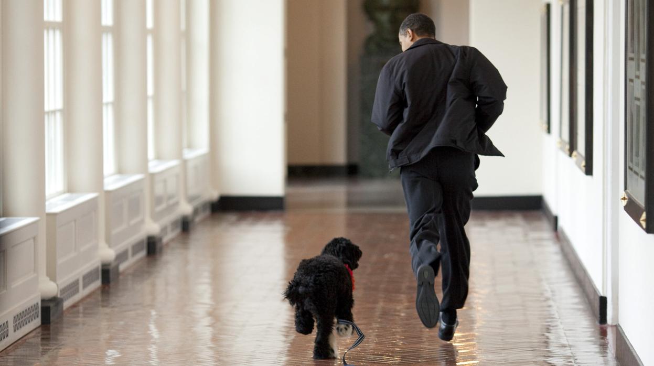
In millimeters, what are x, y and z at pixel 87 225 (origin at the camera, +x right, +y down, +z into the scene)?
(-1752, 313, 13148)

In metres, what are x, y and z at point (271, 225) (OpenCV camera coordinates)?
(-0.62, 0.47, 20.05)

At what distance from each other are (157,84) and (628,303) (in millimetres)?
9281

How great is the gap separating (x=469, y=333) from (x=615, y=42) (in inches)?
76.1

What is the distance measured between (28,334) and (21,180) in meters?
0.94

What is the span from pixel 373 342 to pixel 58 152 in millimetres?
3808

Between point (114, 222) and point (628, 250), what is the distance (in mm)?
6200

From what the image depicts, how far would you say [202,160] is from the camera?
21031 mm

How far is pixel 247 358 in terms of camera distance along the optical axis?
380 inches

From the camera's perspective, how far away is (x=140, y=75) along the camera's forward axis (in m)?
15.8

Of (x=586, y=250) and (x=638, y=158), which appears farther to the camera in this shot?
(x=586, y=250)

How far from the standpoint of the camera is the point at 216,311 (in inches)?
470

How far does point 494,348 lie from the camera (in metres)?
9.98

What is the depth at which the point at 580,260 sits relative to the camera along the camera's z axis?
13641 mm

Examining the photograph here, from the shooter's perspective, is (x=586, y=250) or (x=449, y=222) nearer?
(x=449, y=222)

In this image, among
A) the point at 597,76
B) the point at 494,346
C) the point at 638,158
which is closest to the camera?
the point at 638,158

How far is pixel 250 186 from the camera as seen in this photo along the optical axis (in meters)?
22.3

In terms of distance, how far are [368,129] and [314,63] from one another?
67.2 inches

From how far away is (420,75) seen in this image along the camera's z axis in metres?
9.21

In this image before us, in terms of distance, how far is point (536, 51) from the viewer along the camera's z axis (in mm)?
21406

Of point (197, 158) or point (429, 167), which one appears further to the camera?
point (197, 158)

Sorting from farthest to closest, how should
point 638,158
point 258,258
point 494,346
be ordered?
point 258,258 > point 494,346 > point 638,158

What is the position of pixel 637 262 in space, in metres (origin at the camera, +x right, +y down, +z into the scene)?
(1.49, 0.38, 8.62)
